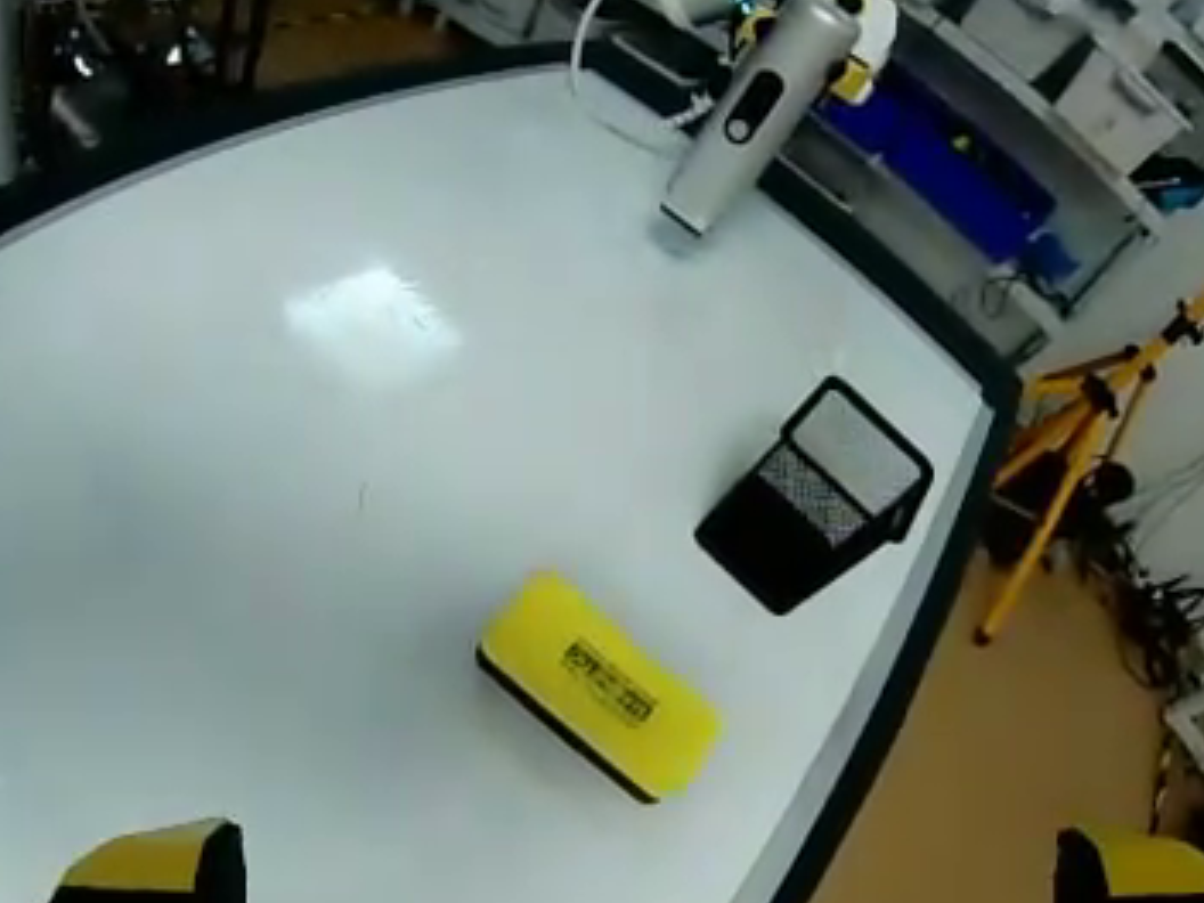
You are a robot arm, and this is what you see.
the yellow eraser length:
11.1 cm
